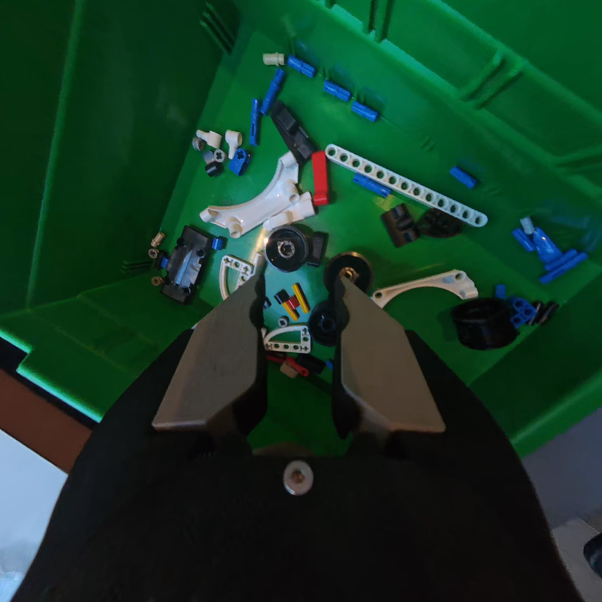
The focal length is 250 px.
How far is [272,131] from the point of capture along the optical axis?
15.9 centimetres

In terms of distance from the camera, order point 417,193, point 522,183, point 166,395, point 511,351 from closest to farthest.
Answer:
point 166,395 < point 522,183 < point 417,193 < point 511,351

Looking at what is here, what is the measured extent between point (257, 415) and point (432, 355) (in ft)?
0.194

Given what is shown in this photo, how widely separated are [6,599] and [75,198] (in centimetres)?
41.0

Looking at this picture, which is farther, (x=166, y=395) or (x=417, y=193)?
(x=417, y=193)

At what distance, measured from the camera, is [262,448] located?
5.90 inches

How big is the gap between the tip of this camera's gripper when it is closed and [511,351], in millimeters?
156

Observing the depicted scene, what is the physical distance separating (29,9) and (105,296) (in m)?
0.138

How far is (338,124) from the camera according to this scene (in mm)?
152

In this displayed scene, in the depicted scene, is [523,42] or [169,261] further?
[169,261]

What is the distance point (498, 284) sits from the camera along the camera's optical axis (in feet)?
0.539

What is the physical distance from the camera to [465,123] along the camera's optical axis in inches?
4.35

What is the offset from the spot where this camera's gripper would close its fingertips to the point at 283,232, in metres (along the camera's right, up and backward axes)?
(-0.011, 0.029, -0.012)

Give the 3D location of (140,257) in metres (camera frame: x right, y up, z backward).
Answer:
(-0.123, 0.033, -0.193)

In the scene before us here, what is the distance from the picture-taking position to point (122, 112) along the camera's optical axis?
123 millimetres

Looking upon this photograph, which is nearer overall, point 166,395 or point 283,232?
point 166,395

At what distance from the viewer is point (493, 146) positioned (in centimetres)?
11.4

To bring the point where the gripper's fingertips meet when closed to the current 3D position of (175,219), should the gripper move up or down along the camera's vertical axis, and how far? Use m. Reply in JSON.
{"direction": "up", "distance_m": 0.046}

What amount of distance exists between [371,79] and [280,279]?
12.3 centimetres

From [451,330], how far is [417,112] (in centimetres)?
13.5

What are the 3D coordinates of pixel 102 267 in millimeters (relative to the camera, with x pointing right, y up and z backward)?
(-132, 22, -168)

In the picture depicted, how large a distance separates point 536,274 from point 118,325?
268 mm

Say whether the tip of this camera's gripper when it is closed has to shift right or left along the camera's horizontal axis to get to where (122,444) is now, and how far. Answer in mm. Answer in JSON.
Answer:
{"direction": "left", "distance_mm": 41}

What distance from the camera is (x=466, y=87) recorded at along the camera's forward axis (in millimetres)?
95

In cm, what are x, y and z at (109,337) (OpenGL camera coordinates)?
(-11.7, -2.2, -15.4)

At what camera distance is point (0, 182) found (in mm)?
102

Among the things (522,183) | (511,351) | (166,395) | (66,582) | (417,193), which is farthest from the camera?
(511,351)
